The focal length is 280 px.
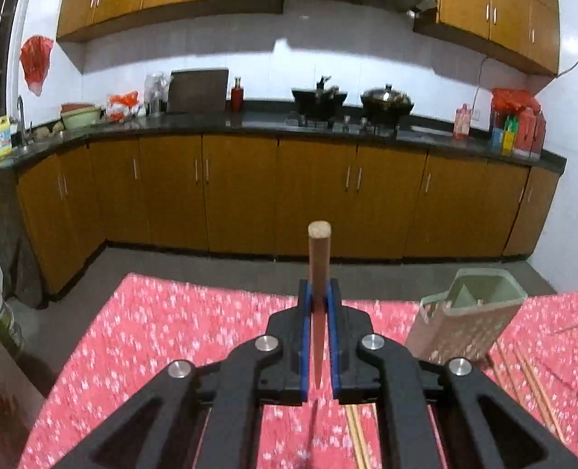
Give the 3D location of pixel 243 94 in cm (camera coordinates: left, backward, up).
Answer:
(30.9, -162.7, 88.0)

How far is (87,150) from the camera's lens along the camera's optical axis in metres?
1.27

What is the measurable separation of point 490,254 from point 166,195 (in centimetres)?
206.7

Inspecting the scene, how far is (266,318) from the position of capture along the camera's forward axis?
1.362ft

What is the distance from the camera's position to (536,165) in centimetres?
122.9

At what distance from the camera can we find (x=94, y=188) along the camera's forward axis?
1.40 meters

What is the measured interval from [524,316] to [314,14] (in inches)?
74.33

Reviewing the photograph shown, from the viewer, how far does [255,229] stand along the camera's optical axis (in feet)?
4.95

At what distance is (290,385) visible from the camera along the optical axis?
0.07 metres

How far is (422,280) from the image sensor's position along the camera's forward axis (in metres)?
1.48

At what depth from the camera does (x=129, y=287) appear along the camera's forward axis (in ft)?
1.45

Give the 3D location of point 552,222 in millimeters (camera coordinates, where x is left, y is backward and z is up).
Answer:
(-1846, -1339, 55)

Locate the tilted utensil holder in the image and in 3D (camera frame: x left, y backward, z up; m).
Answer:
(462, 319), at (-0.180, -0.247, -0.093)

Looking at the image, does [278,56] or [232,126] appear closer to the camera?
[232,126]

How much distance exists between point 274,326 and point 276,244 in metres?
1.47

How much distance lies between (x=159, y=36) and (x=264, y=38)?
0.77 m

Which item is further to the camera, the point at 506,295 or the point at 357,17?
the point at 357,17

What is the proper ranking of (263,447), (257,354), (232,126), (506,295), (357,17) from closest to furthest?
(257,354), (263,447), (506,295), (232,126), (357,17)
